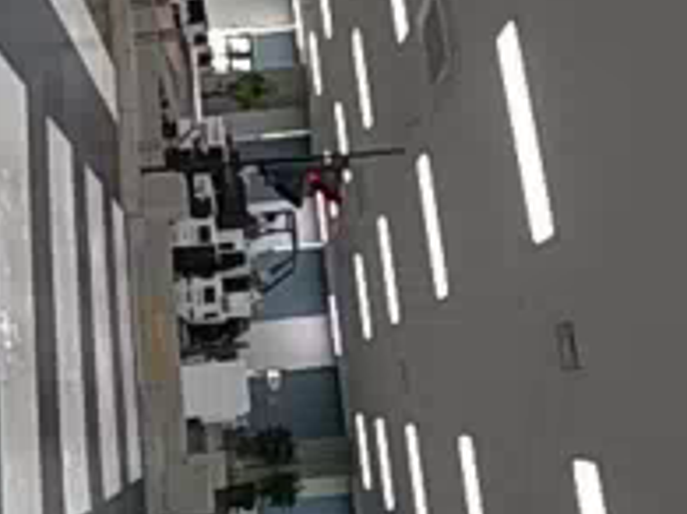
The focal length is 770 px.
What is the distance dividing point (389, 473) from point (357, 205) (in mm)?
3543

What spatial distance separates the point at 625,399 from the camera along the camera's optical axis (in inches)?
146.36

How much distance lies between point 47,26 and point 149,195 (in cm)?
263.5

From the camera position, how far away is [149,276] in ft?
23.489

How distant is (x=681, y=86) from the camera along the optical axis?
3.015m

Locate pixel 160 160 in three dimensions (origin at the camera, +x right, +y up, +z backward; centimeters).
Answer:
(-173.0, 91.5, -703.0)

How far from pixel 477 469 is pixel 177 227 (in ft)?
15.296

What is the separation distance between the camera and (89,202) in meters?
5.041

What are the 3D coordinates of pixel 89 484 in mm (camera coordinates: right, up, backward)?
(-1481, -1335, -4323)

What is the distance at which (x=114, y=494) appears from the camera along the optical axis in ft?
16.301

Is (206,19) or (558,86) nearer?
(558,86)

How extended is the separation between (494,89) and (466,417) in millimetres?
2719

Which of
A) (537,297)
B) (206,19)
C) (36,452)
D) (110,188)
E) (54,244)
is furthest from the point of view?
(206,19)

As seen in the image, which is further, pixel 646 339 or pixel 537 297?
pixel 537 297

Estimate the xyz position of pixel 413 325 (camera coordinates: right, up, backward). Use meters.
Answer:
(0.671, -0.691, -8.030)

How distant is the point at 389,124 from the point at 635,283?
481.2cm

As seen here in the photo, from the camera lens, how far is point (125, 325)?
234.85 inches

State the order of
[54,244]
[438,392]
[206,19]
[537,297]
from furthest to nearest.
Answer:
[206,19], [438,392], [537,297], [54,244]

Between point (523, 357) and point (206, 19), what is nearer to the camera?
point (523, 357)

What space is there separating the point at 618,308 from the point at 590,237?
1.287 ft

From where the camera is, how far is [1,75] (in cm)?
331.2

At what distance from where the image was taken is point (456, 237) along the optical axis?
6.173 metres

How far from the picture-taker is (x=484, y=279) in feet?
18.441
